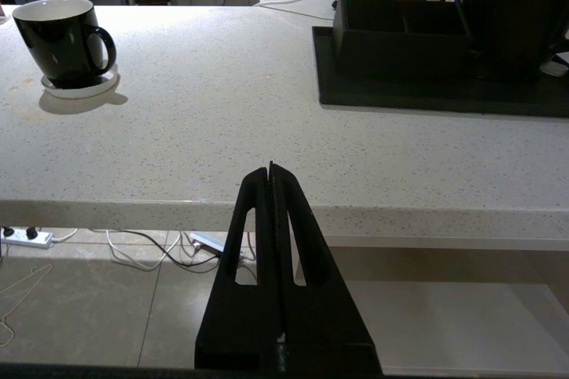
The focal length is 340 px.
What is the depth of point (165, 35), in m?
0.59
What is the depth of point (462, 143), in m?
0.33
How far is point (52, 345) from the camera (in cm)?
106.4
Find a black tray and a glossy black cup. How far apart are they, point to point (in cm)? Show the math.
Black tray: pixel (542, 96), depth ≈ 38.2 cm
Glossy black cup: pixel (58, 27), depth ≈ 37.3 cm
Offset in the image plane ≈ 55.7 cm
Depth offset = 38.2 - 37.3 = 0.9 cm
Straight-line distance = sqrt(offset in the image plane^2 + depth offset^2) = sqrt(55.7^2 + 0.9^2) = 55.7 cm
